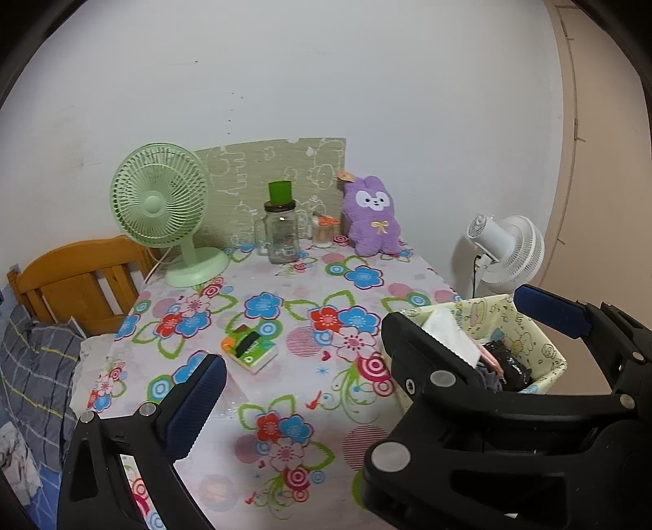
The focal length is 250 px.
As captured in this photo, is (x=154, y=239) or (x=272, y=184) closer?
(x=154, y=239)

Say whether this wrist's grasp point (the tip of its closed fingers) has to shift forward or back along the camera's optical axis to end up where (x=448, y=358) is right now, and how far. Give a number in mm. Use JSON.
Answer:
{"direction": "back", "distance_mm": 63}

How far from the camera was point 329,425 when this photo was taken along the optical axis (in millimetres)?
264

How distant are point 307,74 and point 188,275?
57.3 cm

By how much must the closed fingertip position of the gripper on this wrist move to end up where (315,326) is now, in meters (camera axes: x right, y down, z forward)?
(-0.022, 0.033, 0.279)

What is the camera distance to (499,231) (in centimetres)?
64.4

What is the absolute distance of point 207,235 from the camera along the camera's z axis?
64.1 cm

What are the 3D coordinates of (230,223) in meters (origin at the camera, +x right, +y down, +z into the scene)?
(-0.271, -0.169, 0.641)

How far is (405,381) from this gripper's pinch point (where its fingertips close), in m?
0.064

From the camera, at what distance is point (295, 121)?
53.3 cm

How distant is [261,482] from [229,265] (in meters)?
0.494

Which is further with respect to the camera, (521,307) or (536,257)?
(536,257)

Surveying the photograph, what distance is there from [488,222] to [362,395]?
2.127ft

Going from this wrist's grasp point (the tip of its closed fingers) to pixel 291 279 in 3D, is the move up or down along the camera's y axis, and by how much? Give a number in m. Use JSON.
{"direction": "up", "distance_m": 0.048}

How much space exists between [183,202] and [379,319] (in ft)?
1.338

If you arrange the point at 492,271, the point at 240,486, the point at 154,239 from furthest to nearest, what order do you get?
the point at 492,271 > the point at 154,239 > the point at 240,486

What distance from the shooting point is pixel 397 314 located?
97 millimetres

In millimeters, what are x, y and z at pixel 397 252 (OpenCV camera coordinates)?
(177, -83, 623)

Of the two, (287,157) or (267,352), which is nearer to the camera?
(267,352)

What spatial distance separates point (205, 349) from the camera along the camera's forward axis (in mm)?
359

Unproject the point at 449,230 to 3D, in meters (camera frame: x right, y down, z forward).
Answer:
(0.430, -0.193, 0.810)

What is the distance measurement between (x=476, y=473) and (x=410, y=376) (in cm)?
3.7

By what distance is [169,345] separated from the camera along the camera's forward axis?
35.7 cm

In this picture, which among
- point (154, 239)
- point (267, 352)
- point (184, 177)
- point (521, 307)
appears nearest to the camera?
point (521, 307)

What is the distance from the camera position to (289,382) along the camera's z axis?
0.317 metres

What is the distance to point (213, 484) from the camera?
0.187 metres

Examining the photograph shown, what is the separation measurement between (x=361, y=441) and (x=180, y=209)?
46.3 centimetres
